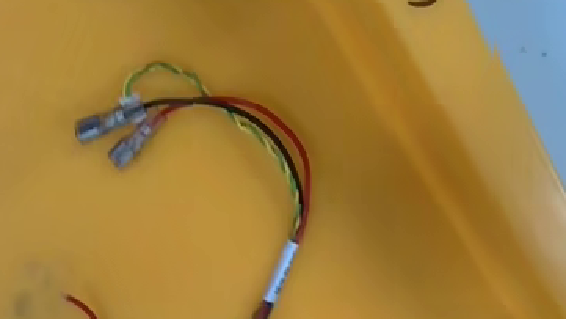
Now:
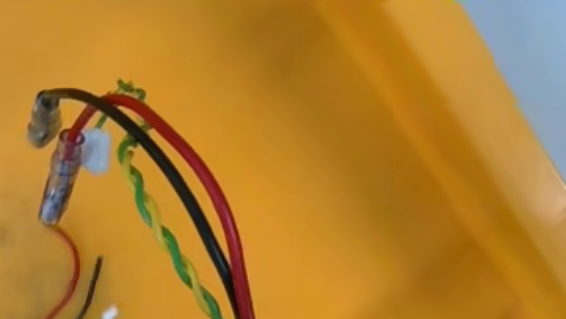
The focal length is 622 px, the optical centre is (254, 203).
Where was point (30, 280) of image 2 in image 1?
out of view
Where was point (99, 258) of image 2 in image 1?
out of view
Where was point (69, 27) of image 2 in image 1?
[100, 100]
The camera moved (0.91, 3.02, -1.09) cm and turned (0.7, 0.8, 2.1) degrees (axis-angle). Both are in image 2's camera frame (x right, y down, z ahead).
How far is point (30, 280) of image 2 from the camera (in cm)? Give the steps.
In image 1: out of view, so can't triangulate
Depth by eye: about 23.0 cm
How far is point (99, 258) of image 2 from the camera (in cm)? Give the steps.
In image 1: out of view, so can't triangulate
Depth by eye: about 22.9 cm
